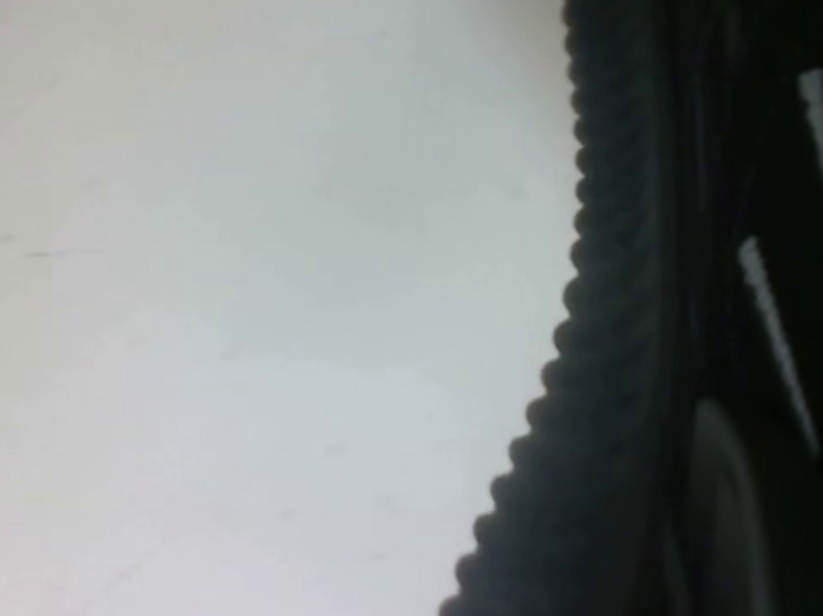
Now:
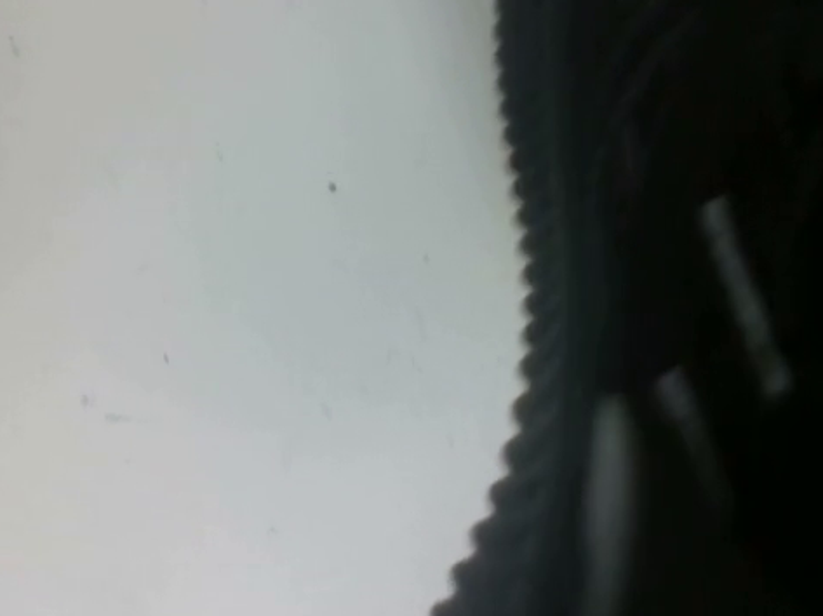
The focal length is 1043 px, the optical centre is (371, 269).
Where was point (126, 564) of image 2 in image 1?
[60, 420]
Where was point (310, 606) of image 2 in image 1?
[267, 439]
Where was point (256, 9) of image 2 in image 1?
out of view
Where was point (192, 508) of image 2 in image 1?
[125, 353]
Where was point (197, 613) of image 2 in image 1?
[146, 461]
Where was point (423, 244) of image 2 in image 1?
[351, 32]
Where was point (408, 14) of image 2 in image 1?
out of view
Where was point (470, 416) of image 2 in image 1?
[421, 220]
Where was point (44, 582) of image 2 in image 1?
out of view
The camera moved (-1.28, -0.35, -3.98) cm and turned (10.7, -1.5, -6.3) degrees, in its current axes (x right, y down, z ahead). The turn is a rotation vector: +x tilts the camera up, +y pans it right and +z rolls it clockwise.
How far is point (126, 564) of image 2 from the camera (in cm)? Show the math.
Match in image 1: (60, 420)
Lens distortion: small
Without the rotation = (60, 420) rotated by (-10.7, 1.5, 6.3) degrees = (51, 589)
Disparity in x = 51 - 126 = -75 px
Pixels from centre = 51 - 371 = -320 px
Depth = (focal length × move right - pixels from centre × move ahead) / disparity = (1043 × (-1.28) - (-320) × (-3.98)) / (-75) = (-1335.04 - 1273.6) / (-75) = -2608.64 / (-75) = 34.8 cm
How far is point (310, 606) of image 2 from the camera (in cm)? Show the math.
Match in image 1: (267, 439)
Lens distortion: small
Without the rotation = (267, 439) rotated by (-10.7, 1.5, 6.3) degrees = (260, 635)
Disparity in x = 260 - 310 = -50 px
Pixels from centre = 260 - 371 = -111 px
Depth = (focal length × move right - pixels from centre × move ahead) / disparity = (1043 × (-1.28) - (-111) × (-3.98)) / (-50) = (-1335.04 - 441.78) / (-50) = -1776.82 / (-50) = 35.5 cm
